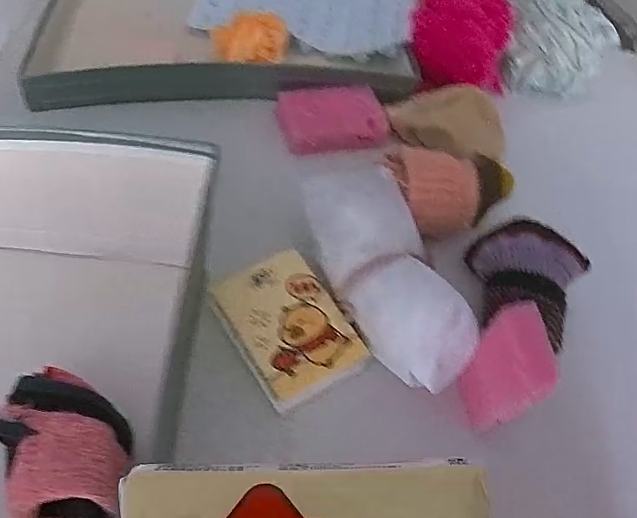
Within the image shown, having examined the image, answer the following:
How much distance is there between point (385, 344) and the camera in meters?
0.256

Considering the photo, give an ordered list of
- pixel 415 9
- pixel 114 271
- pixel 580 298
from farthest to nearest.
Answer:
pixel 415 9, pixel 580 298, pixel 114 271

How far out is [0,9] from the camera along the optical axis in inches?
50.37

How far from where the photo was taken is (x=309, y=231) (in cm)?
32.1

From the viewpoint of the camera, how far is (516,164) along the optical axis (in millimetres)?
401

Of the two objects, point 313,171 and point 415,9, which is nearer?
point 313,171

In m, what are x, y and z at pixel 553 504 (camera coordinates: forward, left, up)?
(0.255, -0.133, -0.129)

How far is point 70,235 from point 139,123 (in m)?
0.115

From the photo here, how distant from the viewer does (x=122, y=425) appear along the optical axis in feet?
0.687

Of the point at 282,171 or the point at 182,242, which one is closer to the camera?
the point at 182,242

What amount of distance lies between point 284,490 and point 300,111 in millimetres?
304

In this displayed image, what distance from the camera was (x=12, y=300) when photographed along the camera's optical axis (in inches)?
10.13

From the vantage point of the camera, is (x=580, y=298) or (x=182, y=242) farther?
(x=580, y=298)

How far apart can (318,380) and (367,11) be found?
33.8 cm

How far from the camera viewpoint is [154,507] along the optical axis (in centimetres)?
8.6

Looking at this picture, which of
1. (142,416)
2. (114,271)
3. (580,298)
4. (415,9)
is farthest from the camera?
(415,9)

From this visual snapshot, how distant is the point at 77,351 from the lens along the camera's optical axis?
0.250 meters

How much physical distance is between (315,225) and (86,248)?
0.407 ft

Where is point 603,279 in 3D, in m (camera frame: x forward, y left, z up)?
(0.357, -0.207, -0.004)

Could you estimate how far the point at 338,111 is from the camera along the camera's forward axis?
1.184ft

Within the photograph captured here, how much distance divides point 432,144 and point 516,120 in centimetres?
12.0

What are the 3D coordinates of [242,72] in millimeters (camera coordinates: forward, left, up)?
(355, 50, 131)

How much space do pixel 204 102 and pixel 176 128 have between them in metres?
0.034
